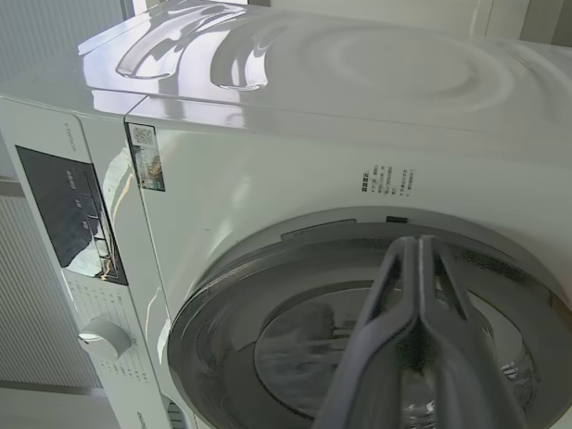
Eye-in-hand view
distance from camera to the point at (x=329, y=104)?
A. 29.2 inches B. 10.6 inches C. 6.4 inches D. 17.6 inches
D
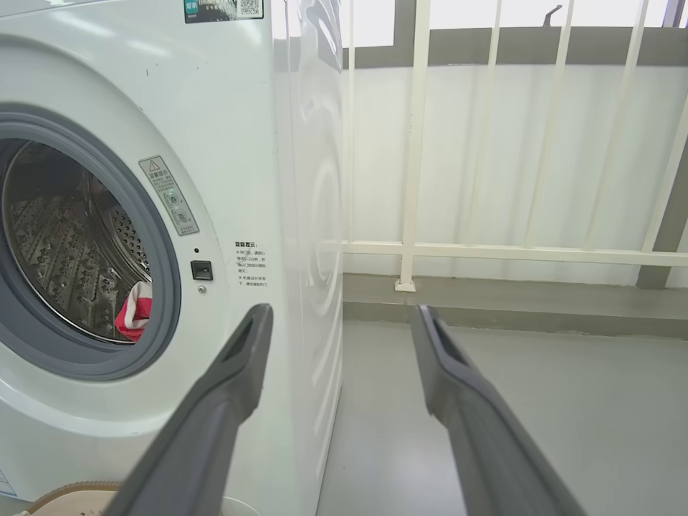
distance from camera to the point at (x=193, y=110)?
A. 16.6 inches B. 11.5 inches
B
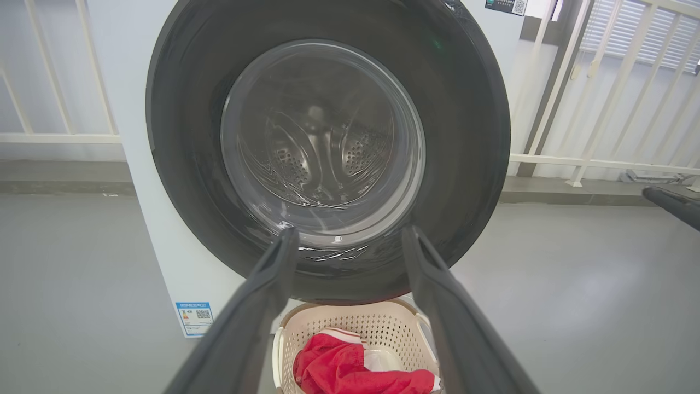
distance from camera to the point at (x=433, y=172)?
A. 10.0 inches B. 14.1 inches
B
